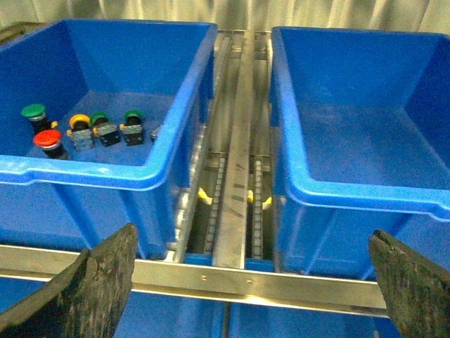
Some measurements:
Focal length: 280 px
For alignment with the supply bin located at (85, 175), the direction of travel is left.
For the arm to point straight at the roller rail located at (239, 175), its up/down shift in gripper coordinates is 0.172 m down.
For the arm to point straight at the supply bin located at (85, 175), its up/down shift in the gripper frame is 0.055 m down.
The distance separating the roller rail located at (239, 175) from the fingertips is 0.377 m.
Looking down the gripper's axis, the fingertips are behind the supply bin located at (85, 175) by 0.135 m.
